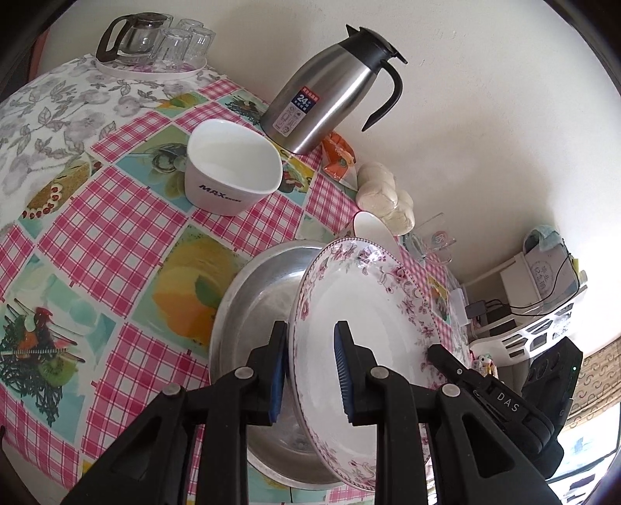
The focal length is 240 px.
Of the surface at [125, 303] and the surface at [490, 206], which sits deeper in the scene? surface at [490, 206]
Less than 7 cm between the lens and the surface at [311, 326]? No.
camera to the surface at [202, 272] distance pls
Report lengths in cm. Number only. 21.1
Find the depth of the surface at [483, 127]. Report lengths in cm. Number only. 39.3
